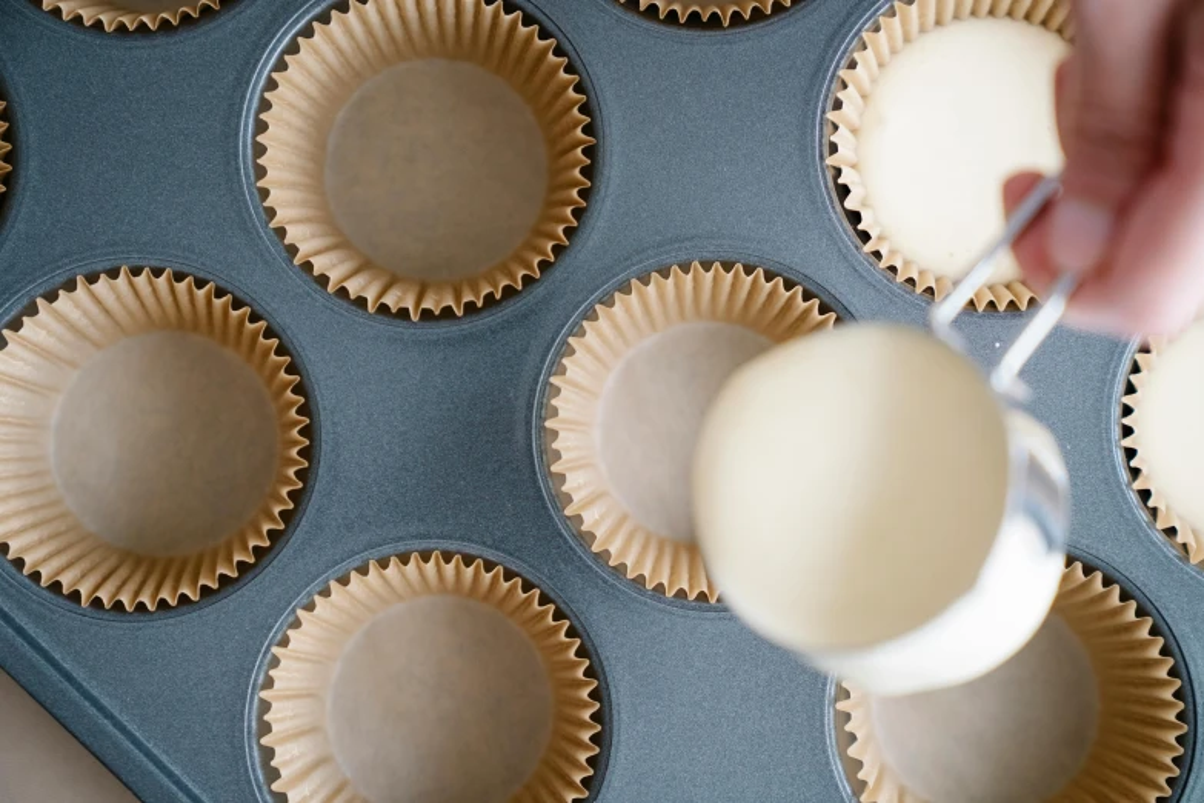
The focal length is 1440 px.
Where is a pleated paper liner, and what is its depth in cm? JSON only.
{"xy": [592, 403], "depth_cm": 31.2}
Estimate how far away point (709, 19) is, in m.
0.301
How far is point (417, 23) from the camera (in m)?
0.307
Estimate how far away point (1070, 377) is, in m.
0.290
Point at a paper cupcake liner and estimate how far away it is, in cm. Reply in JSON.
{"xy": [1123, 706], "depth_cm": 30.3}
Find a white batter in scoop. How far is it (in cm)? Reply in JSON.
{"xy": [869, 509], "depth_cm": 21.4}
